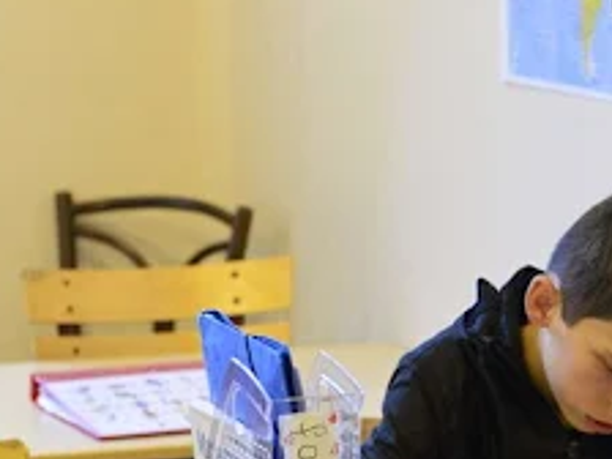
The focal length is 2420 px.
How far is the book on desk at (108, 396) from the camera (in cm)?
364.3
